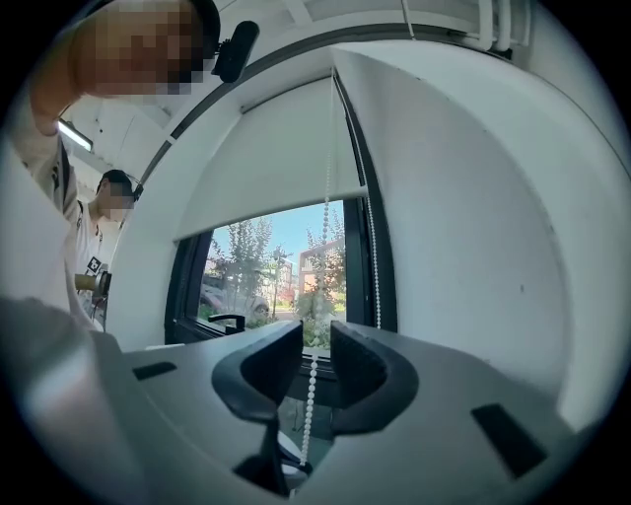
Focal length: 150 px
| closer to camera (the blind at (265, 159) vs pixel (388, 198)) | pixel (388, 198) |
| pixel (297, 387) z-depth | 24.8 centimetres |
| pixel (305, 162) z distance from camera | 34.4 centimetres |
